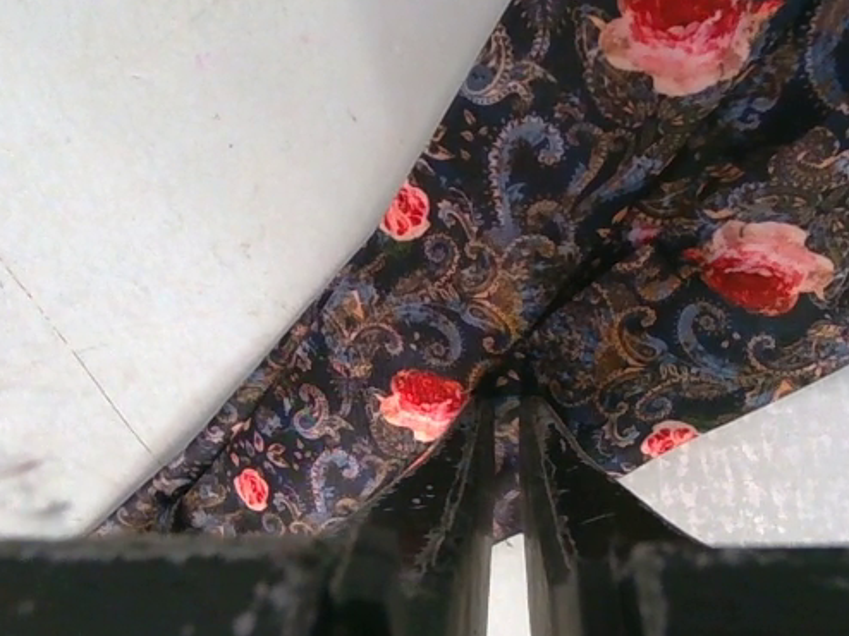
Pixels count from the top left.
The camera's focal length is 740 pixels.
The image puts the fabric at (691, 214) at a depth of 118 mm.
Measured against the claw, the fabric at (691, 214) lies right.
